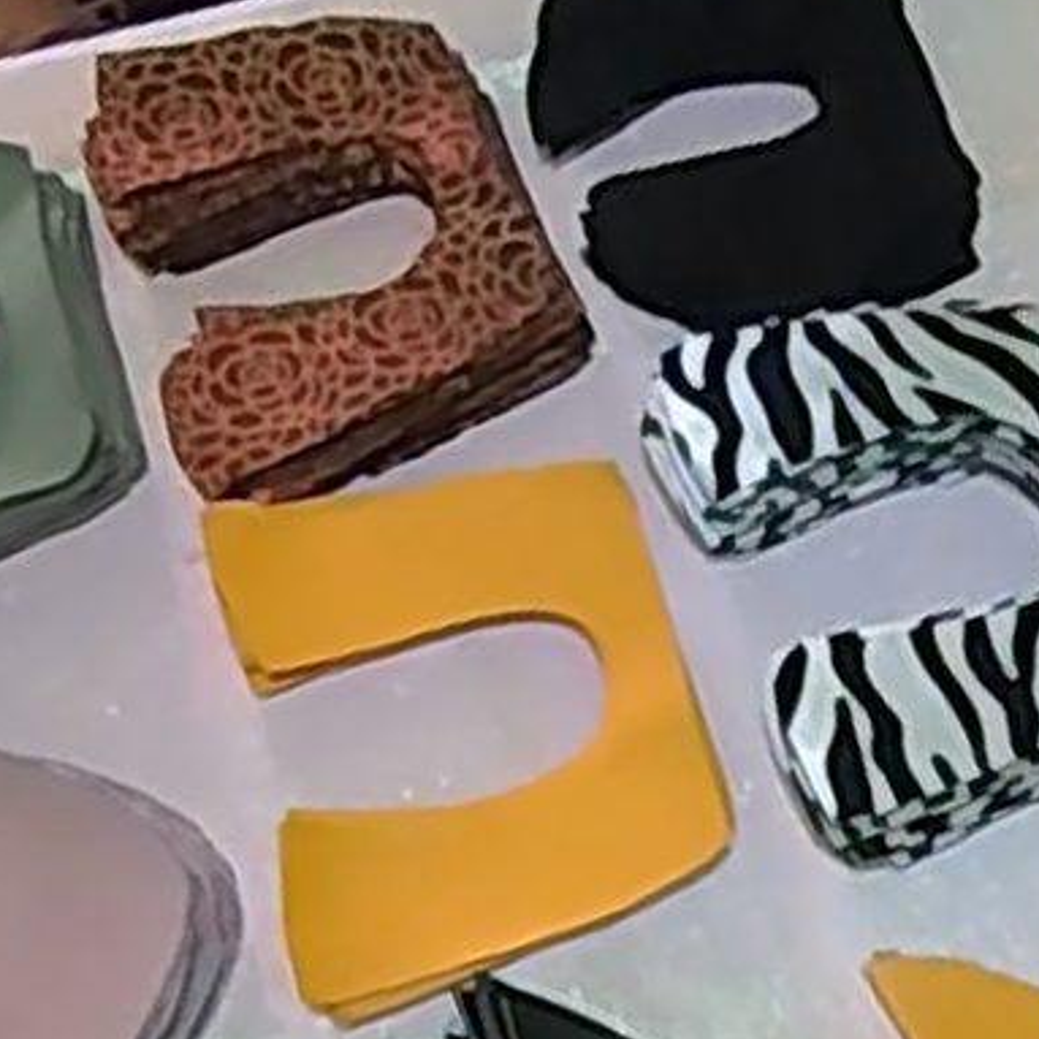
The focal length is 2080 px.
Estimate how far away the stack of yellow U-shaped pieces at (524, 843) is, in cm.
59.8
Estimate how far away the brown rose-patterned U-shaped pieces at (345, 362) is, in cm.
68.2
